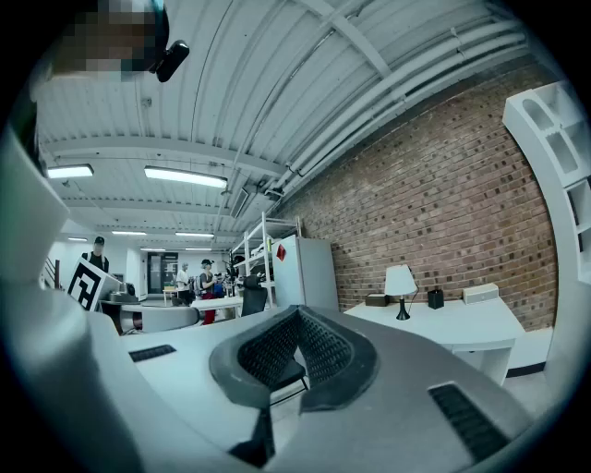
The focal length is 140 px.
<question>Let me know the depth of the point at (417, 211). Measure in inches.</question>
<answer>38</answer>
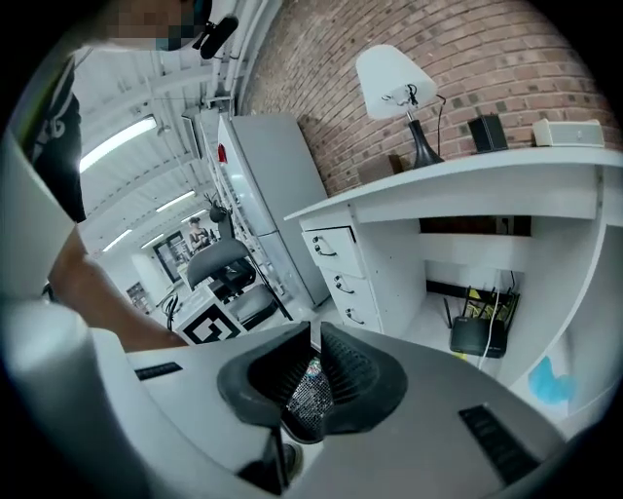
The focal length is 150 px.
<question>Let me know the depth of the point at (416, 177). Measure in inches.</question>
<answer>7</answer>
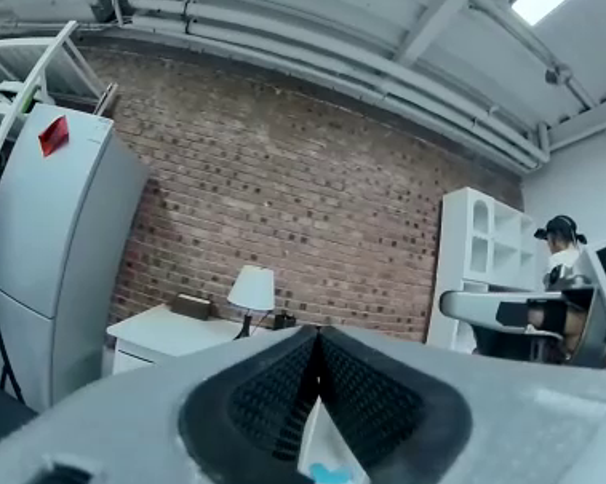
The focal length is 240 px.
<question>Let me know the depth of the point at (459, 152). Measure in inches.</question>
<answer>76</answer>
